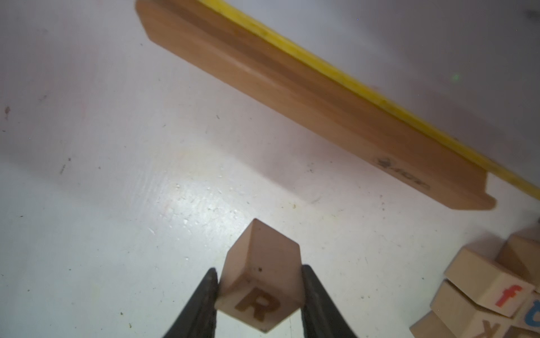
Checking: how far is the wooden stand at pixel (307, 102) from my camera right now? I need it in cm. -> 9.3
Estimate depth: the spot at pixel (183, 166). I need it in cm. -> 15.7
Is the gap between the camera and the spot at pixel (366, 324) smaller than 30 centimeters? Write 1 for yes and 0 for no. -> 1
Of the spot at pixel (467, 277) and the spot at pixel (322, 294), which is a longer way from the camera? -> spot at pixel (467, 277)
For this image, determine the depth of the spot at pixel (96, 253). I need it in cm. -> 17.7
